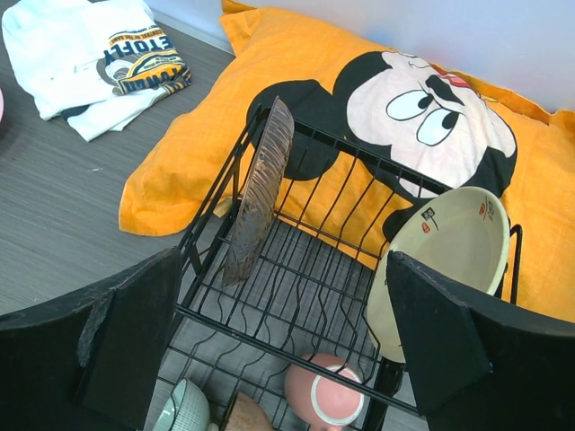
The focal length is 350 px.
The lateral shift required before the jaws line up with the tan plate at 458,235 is 0.14 m to the right.
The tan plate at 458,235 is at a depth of 0.29 m.
